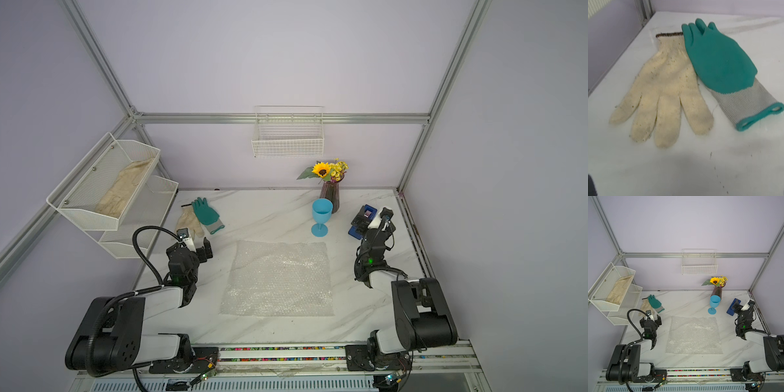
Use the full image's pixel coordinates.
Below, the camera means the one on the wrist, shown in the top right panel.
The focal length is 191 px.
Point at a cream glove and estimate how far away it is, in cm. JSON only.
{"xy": [663, 93], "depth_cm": 27.4}
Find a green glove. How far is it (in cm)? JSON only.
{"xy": [720, 60], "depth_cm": 27.8}
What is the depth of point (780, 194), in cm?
18.2
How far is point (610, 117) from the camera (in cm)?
26.6
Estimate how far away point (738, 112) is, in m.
0.24
